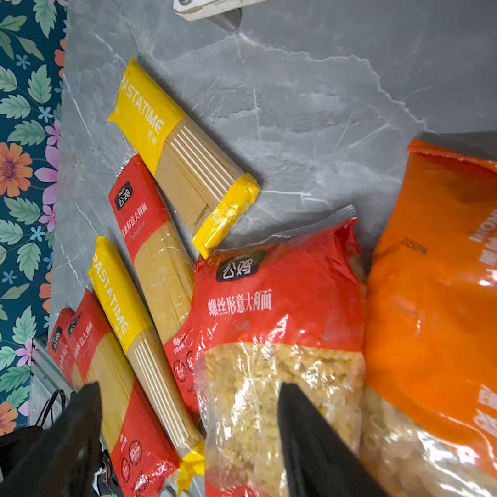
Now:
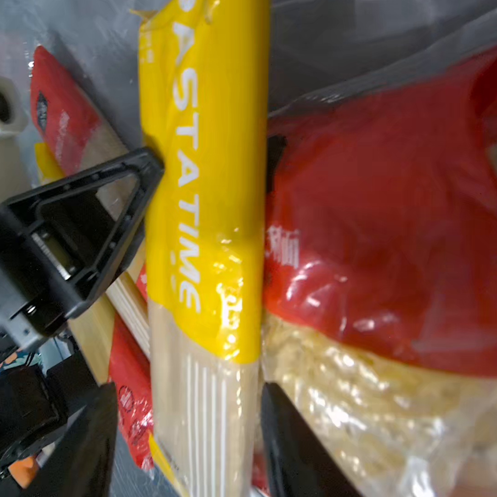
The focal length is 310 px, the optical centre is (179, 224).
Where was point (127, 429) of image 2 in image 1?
[132, 479]
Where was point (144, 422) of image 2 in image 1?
[155, 473]
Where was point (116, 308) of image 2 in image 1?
[137, 371]
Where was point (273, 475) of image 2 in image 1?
on the gripper
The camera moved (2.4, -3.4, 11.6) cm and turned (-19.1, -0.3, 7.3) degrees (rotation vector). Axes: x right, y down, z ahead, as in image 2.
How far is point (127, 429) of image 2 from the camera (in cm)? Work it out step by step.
In image 1: (132, 479)
Lens distortion: small, but non-square pixels can throw off triangulation
Depth ≈ 29.0 cm
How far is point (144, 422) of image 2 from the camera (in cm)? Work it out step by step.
In image 1: (155, 473)
Lens distortion: small, but non-square pixels can throw off triangulation
Depth ≈ 26.7 cm
